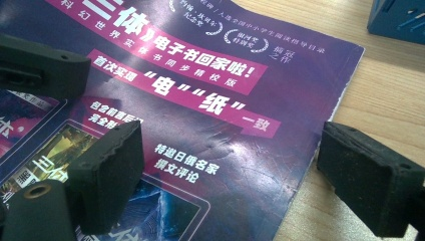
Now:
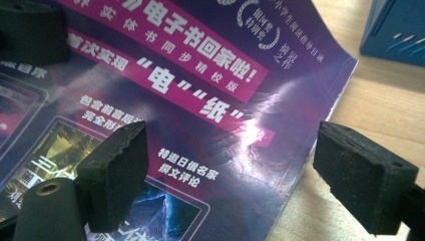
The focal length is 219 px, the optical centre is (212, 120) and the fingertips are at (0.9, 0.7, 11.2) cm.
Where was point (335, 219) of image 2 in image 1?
[346, 213]
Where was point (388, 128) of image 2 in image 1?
[400, 112]
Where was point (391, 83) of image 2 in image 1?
[402, 64]
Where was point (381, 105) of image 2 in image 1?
[392, 88]
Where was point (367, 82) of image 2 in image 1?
[376, 63]
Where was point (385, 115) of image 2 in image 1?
[397, 99]
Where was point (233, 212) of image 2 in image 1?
[236, 210]
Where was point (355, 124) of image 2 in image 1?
[365, 108]
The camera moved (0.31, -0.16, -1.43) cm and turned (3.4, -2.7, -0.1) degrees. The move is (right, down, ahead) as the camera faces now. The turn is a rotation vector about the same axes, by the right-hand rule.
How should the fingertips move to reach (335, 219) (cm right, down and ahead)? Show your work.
In image 1: (346, 213)
Lens distortion: small
Without the rotation = (346, 213) rotated by (-3.4, 2.7, 0.1) degrees = (365, 232)
Parallax in x = 365 - 335 = 30 px
Pixels from centre = 365 - 212 = 153 px
Depth = (focal length · move right - pixels from centre · move ahead) / parallax = (219 · 0.31 - 153 · (-1.43)) / 30 = (67.89 - (-218.79)) / 30 = 286.68 / 30 = 9.6 cm
Right of the camera = (x - centre x) · depth / focal length = (335 - 212) · 9.6 / 219 = 5.4 cm
Down from the camera = (y - centre y) · depth / focal length = (219 - 120) · 9.6 / 219 = 4.3 cm
From the fingertips = (right, down, depth) - fingertips = (5.4, 4.3, 9.6) - (0.9, 0.7, 11.2) = (4.5, 3.6, -1.6) cm
Between the fingers? no
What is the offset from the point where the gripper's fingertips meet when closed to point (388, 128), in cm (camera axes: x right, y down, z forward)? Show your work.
In image 1: (400, 112)
Lens distortion: small
Without the rotation = (400, 112) rotated by (-3.4, 2.7, 0.1) degrees = (419, 125)
Parallax in x = 419 - 388 = 31 px
Pixels from centre = 419 - 212 = 207 px
Depth = (focal length · move right - pixels from centre · move ahead) / parallax = (219 · 0.31 - 207 · (-1.43)) / 31 = (67.89 - (-296.01)) / 31 = 363.9 / 31 = 11.7 cm
Right of the camera = (x - centre x) · depth / focal length = (388 - 212) · 11.7 / 219 = 9.4 cm
Down from the camera = (y - centre y) · depth / focal length = (128 - 120) · 11.7 / 219 = 0.4 cm
From the fingertips = (right, down, depth) - fingertips = (9.4, 0.4, 11.7) - (0.9, 0.7, 11.2) = (8.5, -0.3, 0.5) cm
Between the fingers? no
